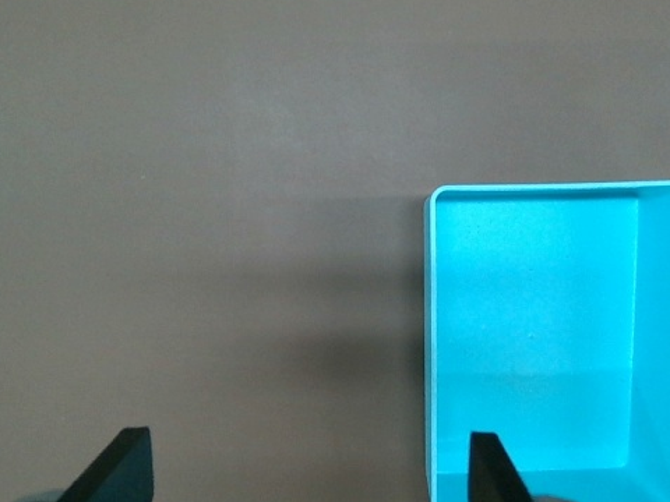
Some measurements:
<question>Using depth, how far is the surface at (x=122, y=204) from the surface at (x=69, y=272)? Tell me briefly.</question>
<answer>Around 9.1 cm.</answer>
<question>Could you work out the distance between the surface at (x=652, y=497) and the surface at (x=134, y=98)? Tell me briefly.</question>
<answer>I'd say 64.8 cm.</answer>
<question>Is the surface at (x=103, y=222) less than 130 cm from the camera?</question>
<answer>yes</answer>
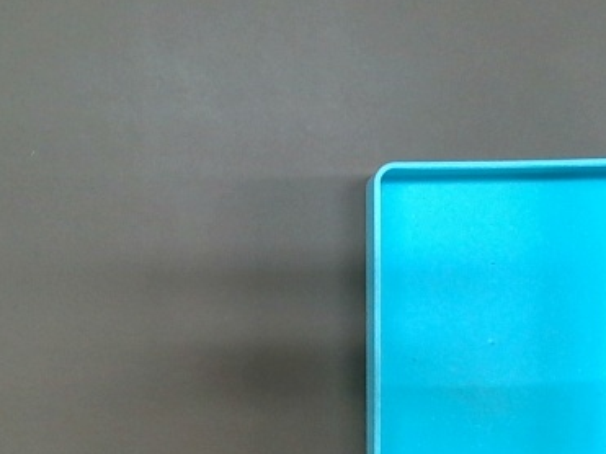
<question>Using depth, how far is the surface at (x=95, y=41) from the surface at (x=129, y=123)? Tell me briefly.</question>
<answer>Around 7.2 cm.</answer>
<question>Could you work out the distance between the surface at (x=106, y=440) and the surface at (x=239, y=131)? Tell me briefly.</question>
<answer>I'd say 29.8 cm.</answer>
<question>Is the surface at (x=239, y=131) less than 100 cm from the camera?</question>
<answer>yes</answer>
